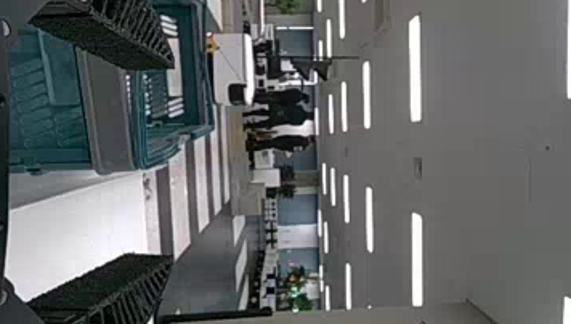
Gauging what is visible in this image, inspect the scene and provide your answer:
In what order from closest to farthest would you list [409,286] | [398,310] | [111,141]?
[111,141]
[398,310]
[409,286]

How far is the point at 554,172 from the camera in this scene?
6.798ft

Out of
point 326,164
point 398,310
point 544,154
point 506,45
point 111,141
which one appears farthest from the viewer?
point 326,164

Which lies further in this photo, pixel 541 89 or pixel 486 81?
pixel 486 81

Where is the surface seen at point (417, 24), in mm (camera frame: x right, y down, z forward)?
(1593, -1652, 4101)

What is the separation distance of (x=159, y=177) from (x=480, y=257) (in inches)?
110.39

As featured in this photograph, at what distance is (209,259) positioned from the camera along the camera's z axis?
461.3 centimetres

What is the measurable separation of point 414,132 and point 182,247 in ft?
10.01

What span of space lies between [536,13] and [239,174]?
588.4cm

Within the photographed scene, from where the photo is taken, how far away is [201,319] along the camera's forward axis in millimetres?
2724

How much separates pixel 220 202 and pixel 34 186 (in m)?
5.22

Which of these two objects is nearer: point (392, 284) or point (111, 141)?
point (111, 141)

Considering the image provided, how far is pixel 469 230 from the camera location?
121.56 inches

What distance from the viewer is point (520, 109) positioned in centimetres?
236.7

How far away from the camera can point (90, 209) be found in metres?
0.50

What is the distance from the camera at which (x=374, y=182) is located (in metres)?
6.37

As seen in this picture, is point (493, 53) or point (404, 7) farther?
point (404, 7)

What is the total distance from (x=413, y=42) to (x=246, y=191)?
14.801 ft

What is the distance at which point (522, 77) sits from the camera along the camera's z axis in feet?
7.66

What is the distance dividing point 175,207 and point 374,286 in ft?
14.92

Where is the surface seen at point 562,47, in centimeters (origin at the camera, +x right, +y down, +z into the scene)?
(164.4, -68.3, 197.9)

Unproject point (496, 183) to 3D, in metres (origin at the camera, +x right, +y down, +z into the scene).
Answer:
(1.672, 0.172, 2.673)

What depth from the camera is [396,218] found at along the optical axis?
5.09 metres
